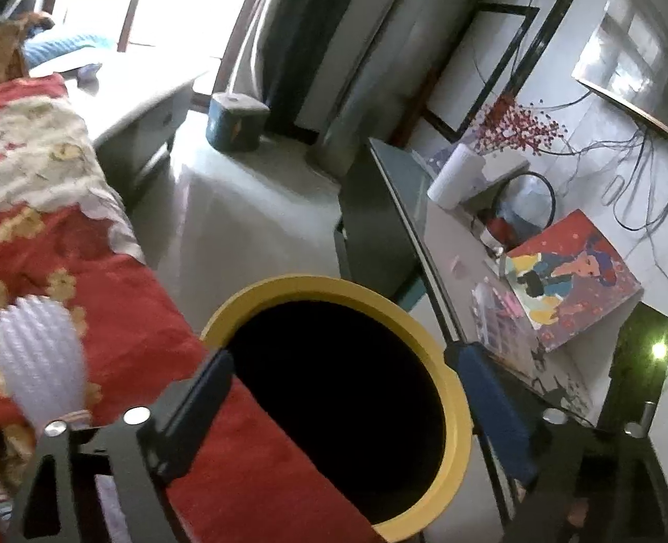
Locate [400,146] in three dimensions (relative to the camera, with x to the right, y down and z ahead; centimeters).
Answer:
(37.4, -71.2, 169.4)

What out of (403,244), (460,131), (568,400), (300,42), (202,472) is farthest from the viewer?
(300,42)

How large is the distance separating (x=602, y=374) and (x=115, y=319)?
0.905 m

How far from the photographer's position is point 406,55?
1.277m

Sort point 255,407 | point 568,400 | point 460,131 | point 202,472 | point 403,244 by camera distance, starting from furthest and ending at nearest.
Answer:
1. point 460,131
2. point 403,244
3. point 568,400
4. point 255,407
5. point 202,472

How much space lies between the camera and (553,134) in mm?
673

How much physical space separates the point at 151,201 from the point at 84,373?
3.734ft

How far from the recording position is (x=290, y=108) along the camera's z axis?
1.715 metres

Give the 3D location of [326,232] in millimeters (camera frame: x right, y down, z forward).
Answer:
(-31, -166, 1349)

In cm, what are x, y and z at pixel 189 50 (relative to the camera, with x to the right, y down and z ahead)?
(-96.8, -145.6, 158.1)

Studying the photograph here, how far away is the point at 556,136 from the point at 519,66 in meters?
0.518

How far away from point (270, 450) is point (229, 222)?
1.106 meters

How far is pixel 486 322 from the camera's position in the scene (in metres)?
0.530

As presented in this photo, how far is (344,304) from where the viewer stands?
13.90 inches

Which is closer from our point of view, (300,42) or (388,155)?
(388,155)

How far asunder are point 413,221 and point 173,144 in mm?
1169

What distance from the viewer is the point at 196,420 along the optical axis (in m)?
0.081

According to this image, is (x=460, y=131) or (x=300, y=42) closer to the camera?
(x=460, y=131)

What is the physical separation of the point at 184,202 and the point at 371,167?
2.349 ft

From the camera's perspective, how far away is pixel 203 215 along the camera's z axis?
44.15 inches

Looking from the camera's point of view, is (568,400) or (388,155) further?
(388,155)

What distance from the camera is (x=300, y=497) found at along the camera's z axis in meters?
0.131

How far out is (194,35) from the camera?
151.3 cm
